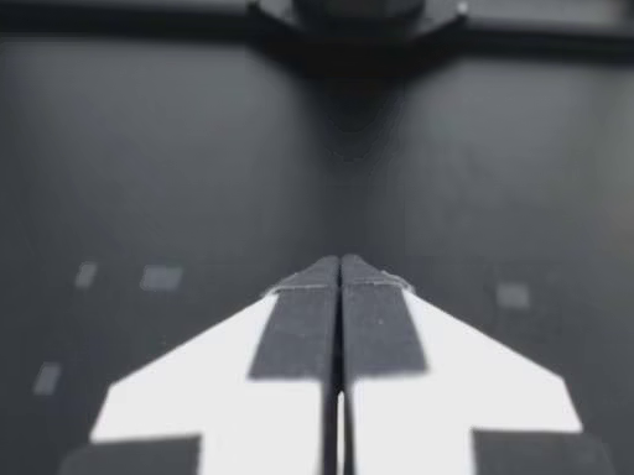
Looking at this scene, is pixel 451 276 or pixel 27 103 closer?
pixel 451 276

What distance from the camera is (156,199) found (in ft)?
1.762

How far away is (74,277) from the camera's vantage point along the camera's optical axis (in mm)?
482

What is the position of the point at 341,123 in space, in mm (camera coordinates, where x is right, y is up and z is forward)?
(19, 88, 607)

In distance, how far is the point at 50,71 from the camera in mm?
661

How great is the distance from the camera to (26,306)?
0.464 metres

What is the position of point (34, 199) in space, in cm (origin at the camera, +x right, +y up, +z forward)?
(-18.9, 2.5, 53.6)

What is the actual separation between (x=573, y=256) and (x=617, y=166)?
0.111m

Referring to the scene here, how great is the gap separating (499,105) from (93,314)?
355mm

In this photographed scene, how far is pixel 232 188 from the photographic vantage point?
546 millimetres

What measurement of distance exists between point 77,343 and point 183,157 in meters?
0.178

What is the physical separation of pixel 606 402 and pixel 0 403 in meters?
0.316

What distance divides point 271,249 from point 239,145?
0.380 feet

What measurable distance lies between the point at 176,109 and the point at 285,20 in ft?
0.422

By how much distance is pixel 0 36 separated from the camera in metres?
0.704

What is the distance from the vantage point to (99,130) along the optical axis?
0.597 meters

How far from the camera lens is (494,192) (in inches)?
21.49

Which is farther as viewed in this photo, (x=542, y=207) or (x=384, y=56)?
(x=384, y=56)

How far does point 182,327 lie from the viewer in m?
0.452

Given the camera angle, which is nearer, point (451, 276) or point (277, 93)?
point (451, 276)

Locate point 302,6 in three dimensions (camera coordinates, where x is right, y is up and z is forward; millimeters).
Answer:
(-12, 200, 685)
